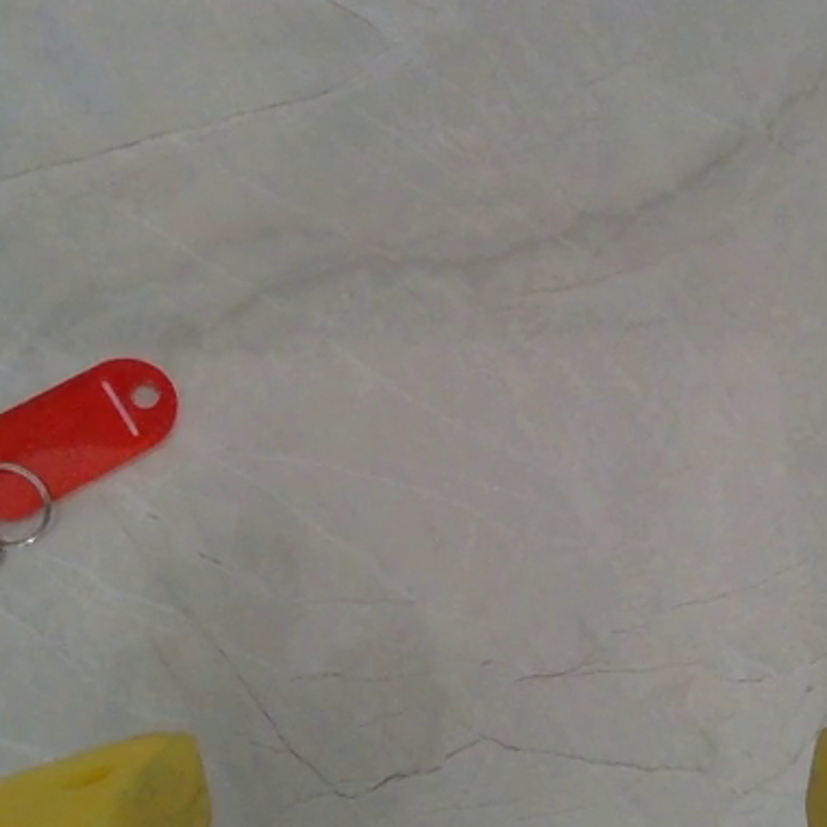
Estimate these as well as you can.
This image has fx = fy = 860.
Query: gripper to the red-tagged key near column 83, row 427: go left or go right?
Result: left
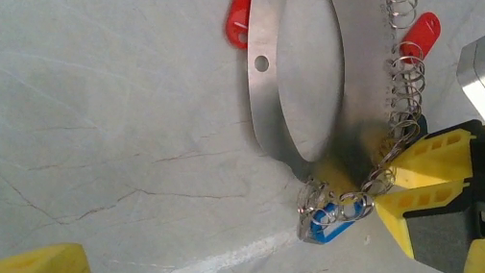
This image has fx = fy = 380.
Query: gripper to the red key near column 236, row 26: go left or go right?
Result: left
